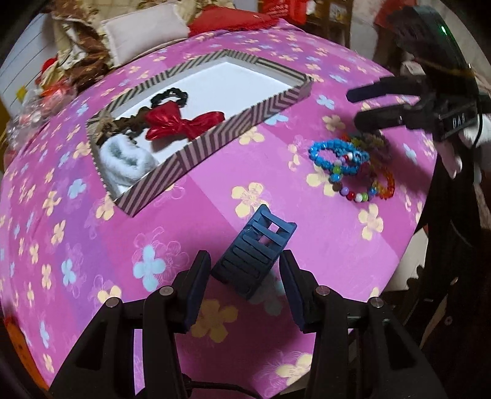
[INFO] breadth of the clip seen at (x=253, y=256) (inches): 1.2
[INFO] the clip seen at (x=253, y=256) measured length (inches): 2.2
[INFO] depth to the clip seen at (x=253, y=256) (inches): 4.7
